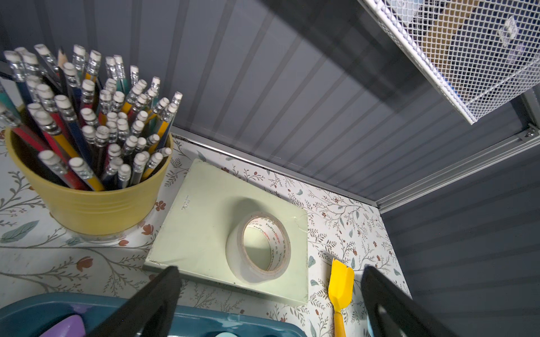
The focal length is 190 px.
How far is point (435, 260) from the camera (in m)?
0.593
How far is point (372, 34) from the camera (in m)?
0.311
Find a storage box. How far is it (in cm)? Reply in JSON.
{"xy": [219, 319], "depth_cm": 22.5}
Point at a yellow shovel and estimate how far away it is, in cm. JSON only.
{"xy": [339, 285], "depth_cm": 42.0}
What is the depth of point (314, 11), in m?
0.284
